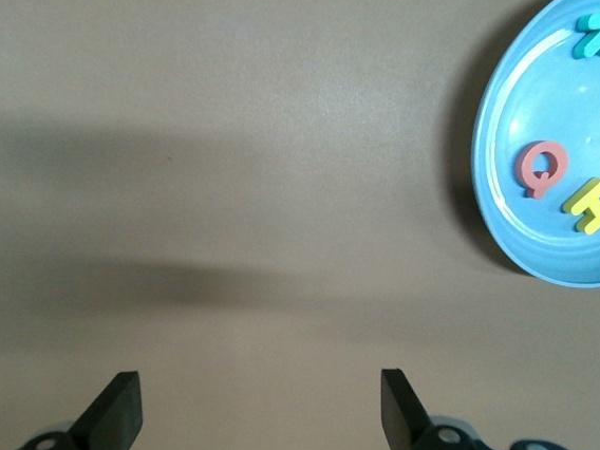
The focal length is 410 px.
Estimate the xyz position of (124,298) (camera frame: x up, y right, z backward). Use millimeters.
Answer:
(-47, -113, -257)

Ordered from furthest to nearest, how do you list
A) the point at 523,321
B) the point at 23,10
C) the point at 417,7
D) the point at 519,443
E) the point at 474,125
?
the point at 523,321, the point at 474,125, the point at 417,7, the point at 23,10, the point at 519,443

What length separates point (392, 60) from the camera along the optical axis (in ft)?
0.82

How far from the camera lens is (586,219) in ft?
0.95

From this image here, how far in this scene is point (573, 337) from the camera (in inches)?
12.72

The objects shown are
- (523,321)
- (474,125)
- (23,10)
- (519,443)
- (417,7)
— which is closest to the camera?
(519,443)

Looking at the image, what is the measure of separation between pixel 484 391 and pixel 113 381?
289 millimetres

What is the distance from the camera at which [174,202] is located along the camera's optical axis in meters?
0.25

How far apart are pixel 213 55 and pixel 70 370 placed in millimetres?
220

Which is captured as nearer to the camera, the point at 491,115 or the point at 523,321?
the point at 491,115

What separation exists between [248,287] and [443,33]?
0.20m

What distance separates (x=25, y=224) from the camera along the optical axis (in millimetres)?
237

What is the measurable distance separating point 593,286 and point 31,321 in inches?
14.65

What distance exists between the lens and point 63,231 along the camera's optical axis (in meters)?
0.24

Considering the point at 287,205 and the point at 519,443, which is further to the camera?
the point at 287,205

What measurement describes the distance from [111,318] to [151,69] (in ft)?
0.51

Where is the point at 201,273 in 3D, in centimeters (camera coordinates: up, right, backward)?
(-3.1, -6.4, -26.2)

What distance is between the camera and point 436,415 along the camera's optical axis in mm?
319

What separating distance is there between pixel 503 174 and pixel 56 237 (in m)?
0.29

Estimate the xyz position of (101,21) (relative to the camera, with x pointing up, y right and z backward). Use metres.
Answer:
(0.112, -0.109, -0.220)

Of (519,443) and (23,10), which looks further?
(23,10)

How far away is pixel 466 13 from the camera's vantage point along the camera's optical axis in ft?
0.82

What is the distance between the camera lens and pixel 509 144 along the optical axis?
27.0cm
